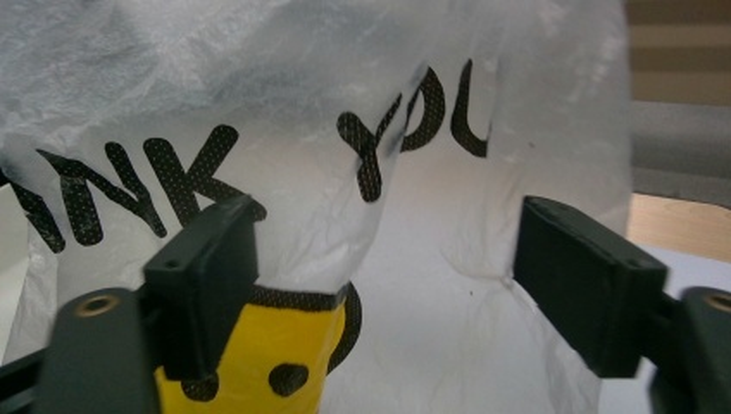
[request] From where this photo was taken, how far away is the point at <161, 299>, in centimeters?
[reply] 6.6
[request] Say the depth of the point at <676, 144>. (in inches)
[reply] 62.0
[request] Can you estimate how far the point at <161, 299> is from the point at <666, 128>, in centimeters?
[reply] 216.1
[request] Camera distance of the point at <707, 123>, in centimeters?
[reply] 165.8
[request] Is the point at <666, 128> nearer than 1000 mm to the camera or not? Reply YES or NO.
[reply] NO.
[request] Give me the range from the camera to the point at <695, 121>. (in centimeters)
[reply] 168.7
